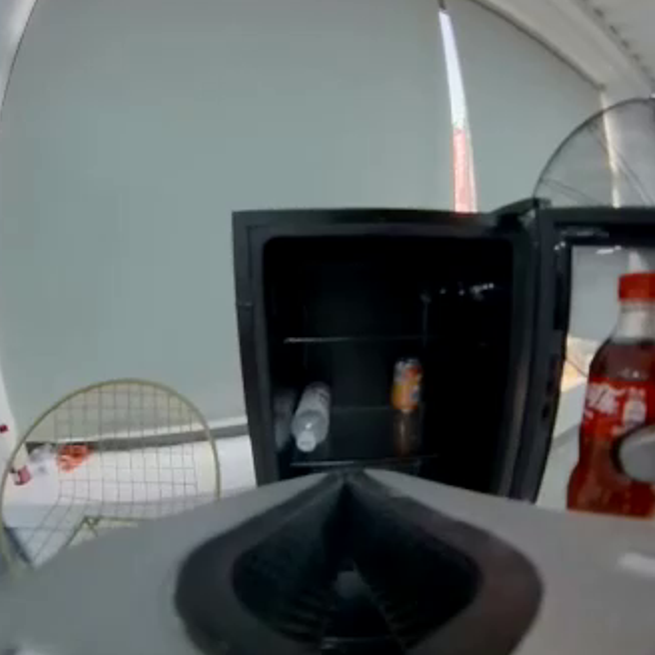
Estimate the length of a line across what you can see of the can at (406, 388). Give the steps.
Real span ≈ 12.2 cm
Opposite edges: (404, 412), (409, 358)
Span in pixels = sqrt((409 - 404)^2 + (412 - 358)^2) = 54 px
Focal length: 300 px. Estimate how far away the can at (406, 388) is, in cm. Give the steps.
Distance from the camera = focal length * real span / span in pixels = 300 * 12.2 / 54 = 67.8 cm
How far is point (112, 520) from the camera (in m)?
0.674
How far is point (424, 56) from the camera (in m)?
1.026
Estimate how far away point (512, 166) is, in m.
1.261
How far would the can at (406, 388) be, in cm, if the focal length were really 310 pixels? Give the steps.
Distance from the camera = focal length * real span / span in pixels = 310 * 12.2 / 54 = 70.0 cm
